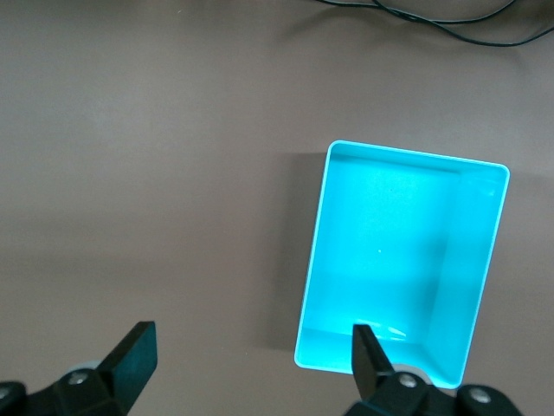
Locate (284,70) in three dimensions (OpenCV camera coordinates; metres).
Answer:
(0.008, -0.219, 0.527)

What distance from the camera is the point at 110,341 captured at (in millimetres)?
586

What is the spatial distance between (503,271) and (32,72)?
2.755 ft

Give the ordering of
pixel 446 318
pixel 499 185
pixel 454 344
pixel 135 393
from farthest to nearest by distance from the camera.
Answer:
1. pixel 446 318
2. pixel 454 344
3. pixel 499 185
4. pixel 135 393

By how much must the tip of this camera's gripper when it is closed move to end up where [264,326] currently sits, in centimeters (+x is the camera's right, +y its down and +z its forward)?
(-1.4, 14.2, 41.3)

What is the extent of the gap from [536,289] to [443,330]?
18.5 cm

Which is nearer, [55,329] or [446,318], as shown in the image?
[446,318]

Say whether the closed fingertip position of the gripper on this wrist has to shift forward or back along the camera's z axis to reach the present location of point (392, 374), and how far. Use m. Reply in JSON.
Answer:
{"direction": "back", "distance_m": 0.053}

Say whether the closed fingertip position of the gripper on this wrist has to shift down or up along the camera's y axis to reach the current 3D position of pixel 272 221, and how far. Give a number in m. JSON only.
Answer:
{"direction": "up", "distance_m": 0.040}

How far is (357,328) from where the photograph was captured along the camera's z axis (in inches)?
5.49

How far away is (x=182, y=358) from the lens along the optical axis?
1.924ft

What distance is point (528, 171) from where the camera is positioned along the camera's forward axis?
53.6 centimetres

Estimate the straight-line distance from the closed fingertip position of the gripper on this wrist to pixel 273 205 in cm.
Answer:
39.4

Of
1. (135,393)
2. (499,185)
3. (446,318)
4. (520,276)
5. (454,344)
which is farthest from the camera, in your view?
(520,276)

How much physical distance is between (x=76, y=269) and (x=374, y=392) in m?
0.600

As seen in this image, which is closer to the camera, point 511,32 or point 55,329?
point 511,32

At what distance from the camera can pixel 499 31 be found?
1.683 ft

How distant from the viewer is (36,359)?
593mm

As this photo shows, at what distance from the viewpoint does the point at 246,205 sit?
0.553 metres

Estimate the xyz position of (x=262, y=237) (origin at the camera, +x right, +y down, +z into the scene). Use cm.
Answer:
(-2.7, 4.6, 55.9)

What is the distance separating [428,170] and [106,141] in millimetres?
527

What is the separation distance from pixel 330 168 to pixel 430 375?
34.9 centimetres

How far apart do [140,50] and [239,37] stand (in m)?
0.159

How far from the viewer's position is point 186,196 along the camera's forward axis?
1.816ft

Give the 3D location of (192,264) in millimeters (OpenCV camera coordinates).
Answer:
(-146, 94, 567)

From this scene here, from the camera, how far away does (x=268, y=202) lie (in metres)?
0.552
